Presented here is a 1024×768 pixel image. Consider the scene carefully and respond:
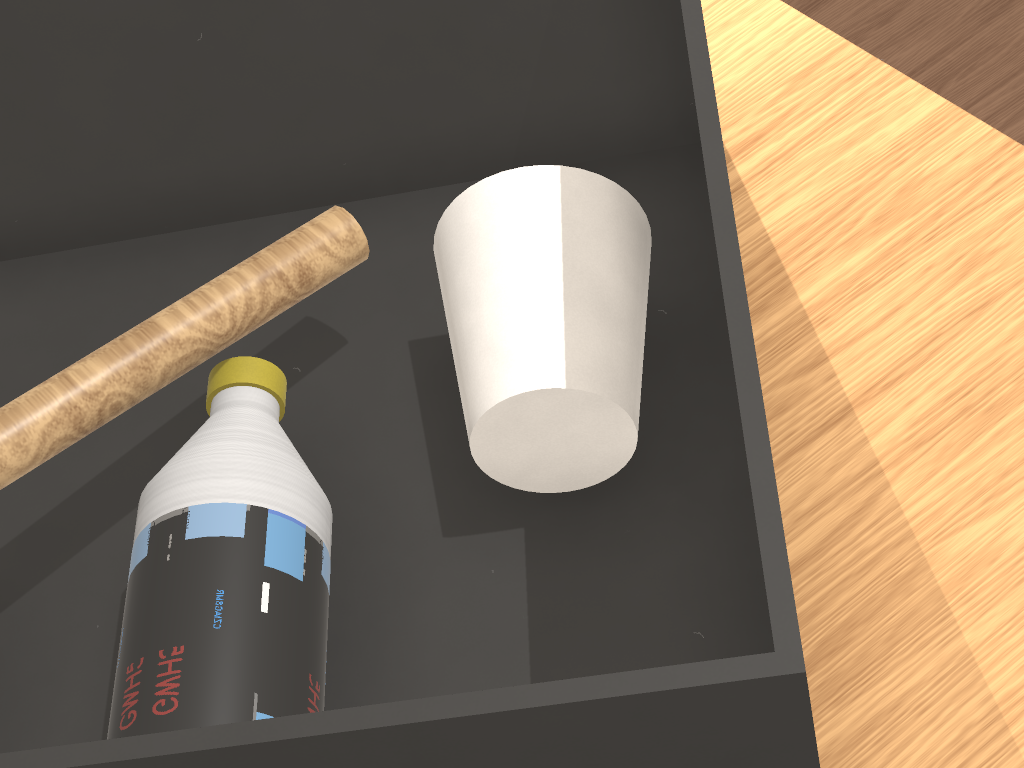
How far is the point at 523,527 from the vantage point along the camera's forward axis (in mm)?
660

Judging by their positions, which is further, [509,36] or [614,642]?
[509,36]

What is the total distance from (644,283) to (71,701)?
0.261 metres

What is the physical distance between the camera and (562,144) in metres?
0.771

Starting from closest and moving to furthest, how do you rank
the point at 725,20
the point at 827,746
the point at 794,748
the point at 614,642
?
the point at 794,748
the point at 827,746
the point at 614,642
the point at 725,20

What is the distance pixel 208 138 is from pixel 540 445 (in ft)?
0.759

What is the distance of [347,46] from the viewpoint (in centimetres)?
72.7

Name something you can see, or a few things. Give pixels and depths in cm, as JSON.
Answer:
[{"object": "cup", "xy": [547, 323], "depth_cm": 62.1}]

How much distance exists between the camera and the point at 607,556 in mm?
645

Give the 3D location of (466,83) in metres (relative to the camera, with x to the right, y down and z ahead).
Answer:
(-0.019, -0.125, 0.744)

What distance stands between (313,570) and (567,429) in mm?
101

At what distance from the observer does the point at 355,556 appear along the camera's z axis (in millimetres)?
667

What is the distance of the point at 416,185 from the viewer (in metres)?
0.787

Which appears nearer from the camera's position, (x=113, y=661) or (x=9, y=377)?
(x=113, y=661)

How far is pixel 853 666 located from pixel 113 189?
388 millimetres

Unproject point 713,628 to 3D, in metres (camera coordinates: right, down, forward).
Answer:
(0.070, 0.085, 0.616)

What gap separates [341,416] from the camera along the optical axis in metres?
0.714

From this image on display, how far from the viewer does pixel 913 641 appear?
1.972ft
